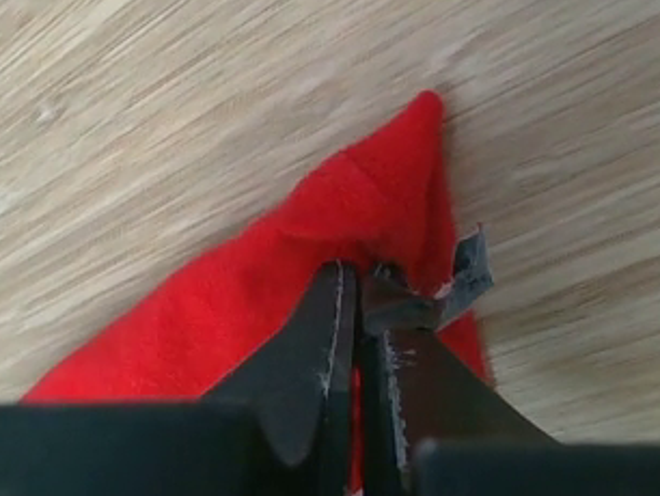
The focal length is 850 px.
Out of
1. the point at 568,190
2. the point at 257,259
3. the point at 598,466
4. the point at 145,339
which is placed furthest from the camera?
the point at 145,339

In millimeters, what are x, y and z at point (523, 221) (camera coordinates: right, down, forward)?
(32, -5, 140)

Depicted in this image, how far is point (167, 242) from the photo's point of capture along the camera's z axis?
184mm

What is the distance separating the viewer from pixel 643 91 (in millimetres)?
125

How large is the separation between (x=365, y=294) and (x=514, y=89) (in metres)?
0.04

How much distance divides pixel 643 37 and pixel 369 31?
48mm

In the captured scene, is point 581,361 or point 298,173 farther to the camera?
point 298,173

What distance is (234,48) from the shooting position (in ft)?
0.54

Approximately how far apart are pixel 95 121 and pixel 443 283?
9.0 cm

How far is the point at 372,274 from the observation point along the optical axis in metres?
0.14

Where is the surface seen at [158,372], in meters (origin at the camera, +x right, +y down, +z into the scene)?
(-0.035, 0.025, 0.180)

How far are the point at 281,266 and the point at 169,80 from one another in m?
0.05

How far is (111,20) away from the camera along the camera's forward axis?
179mm

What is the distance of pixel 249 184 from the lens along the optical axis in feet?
0.56

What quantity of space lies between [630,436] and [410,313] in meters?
0.05

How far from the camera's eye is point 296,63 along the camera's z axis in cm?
15.7

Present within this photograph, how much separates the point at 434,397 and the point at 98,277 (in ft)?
0.41

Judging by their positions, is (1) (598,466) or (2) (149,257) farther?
(2) (149,257)

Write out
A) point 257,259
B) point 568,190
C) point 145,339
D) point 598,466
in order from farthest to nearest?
point 145,339
point 257,259
point 568,190
point 598,466

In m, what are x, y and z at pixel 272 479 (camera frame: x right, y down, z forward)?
(-0.003, 0.011, 0.042)

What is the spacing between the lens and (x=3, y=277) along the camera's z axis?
0.708ft

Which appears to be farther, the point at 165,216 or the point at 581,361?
the point at 165,216

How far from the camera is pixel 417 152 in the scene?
0.470 ft
